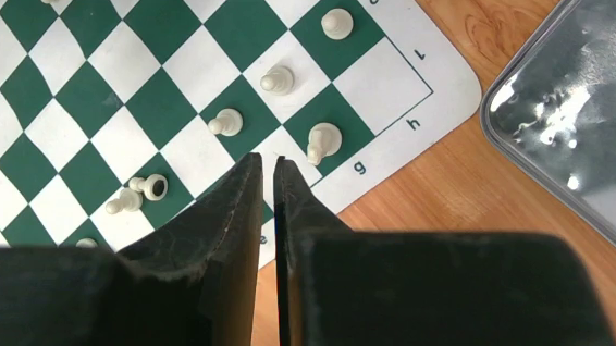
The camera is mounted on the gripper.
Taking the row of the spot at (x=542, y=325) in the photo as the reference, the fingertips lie above it.
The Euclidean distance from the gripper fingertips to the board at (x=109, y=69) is 0.182m.
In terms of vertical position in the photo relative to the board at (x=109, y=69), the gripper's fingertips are further down.
